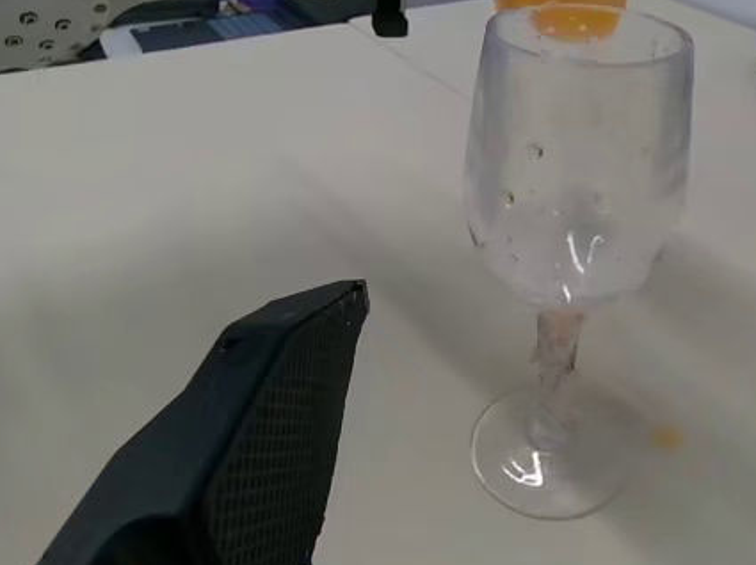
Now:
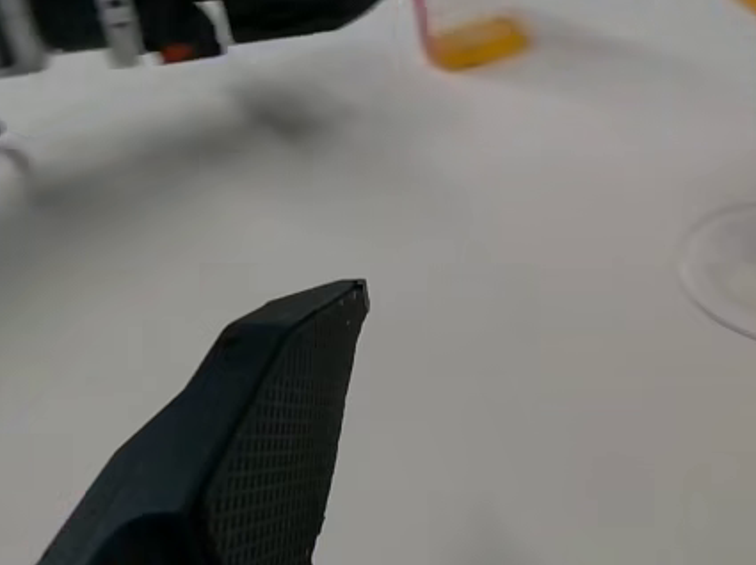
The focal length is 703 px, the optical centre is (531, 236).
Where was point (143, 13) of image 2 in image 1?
moved
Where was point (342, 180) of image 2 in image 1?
[210, 316]
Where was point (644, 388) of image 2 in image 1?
[421, 542]
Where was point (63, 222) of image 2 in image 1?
out of view
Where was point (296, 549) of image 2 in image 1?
on the gripper
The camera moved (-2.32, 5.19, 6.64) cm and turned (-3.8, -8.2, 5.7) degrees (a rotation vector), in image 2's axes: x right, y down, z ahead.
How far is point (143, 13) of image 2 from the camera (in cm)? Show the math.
Match in image 1: it moved, so can't triangulate
Depth by eye ≈ 28.5 cm
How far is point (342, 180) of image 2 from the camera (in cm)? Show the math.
Match in image 1: (210, 316)
Lens distortion: small
With the camera's turn undone = (210, 316) rotated by (3.8, 8.2, -5.7) degrees = (333, 291)
Disparity in y = 291 - 180 = 111 px
Pixels from centre = 291 - 236 = 55 px
Depth = (focal length * move down - pixels from centre * move ahead) / disparity = (703 * 5.19 - 55 * 6.64) / 111 = (3648.57 - 365.2) / 111 = 3283.37 / 111 = 29.6 cm
